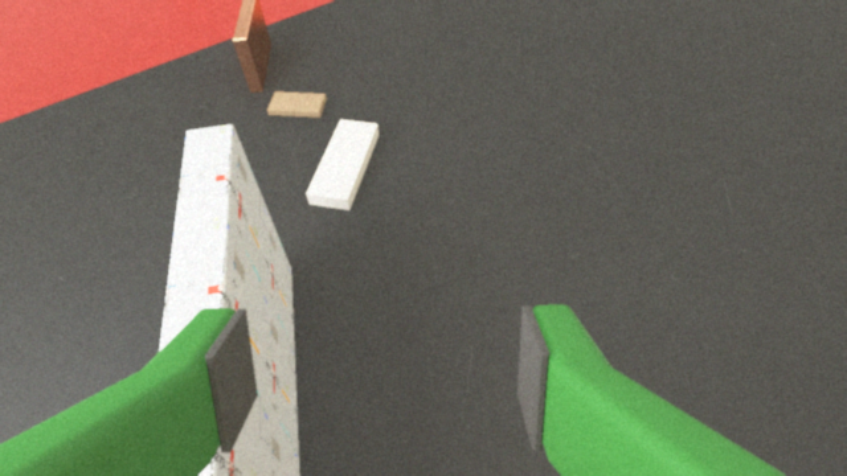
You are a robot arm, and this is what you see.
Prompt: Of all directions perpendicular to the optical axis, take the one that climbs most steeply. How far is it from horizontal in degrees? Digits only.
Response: 37

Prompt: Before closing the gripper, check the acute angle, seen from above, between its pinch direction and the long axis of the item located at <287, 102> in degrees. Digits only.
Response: 7

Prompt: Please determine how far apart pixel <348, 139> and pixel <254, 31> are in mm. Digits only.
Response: 160

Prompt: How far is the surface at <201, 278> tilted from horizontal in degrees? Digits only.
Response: 0

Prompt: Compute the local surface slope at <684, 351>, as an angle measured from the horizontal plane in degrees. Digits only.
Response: 0

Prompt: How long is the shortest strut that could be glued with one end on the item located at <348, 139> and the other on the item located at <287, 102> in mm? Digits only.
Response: 30

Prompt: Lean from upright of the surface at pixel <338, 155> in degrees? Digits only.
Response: 90

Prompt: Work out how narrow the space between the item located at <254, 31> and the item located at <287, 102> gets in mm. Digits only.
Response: 17

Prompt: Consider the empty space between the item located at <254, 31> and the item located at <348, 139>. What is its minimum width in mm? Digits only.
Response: 105

